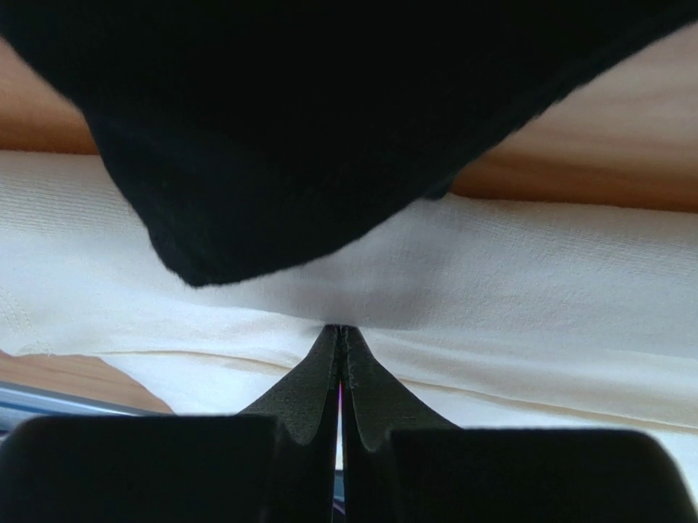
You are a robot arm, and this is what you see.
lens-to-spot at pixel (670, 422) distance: 17 cm
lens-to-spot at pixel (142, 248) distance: 12 cm
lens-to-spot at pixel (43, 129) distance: 9 cm
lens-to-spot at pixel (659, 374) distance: 14 cm
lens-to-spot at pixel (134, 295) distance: 14 cm
